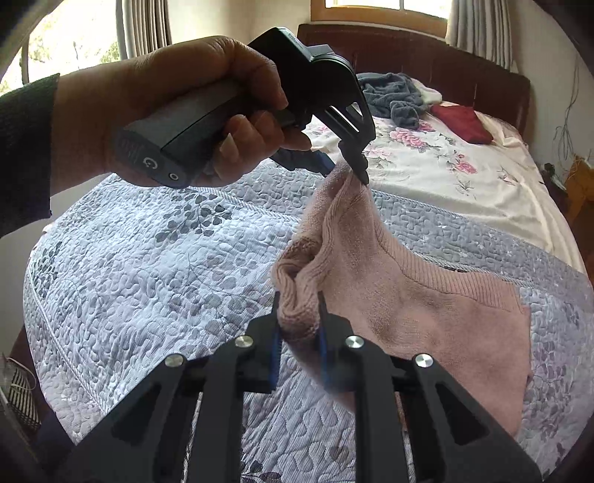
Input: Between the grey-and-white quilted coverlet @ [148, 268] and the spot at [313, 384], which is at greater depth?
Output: The grey-and-white quilted coverlet @ [148, 268].
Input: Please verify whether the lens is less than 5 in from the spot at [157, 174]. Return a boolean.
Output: True
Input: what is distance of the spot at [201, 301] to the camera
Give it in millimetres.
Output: 314 mm.
